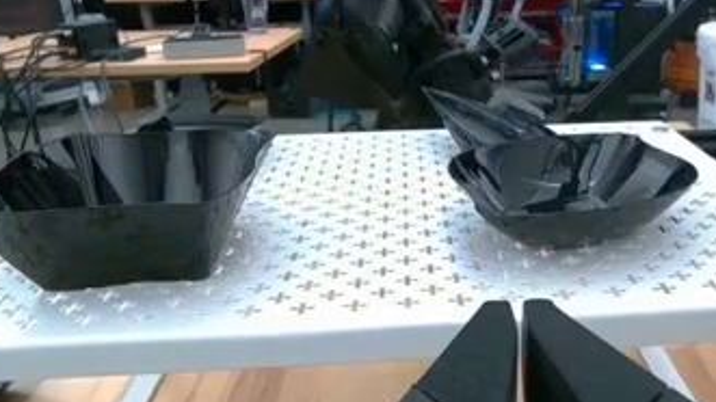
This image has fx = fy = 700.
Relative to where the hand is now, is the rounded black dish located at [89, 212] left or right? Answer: Left
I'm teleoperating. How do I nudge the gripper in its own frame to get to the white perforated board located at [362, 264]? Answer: Left 4.3 cm, down 4.2 cm and forward 12.3 cm
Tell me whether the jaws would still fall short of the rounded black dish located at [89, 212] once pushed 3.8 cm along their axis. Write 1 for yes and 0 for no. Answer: 1
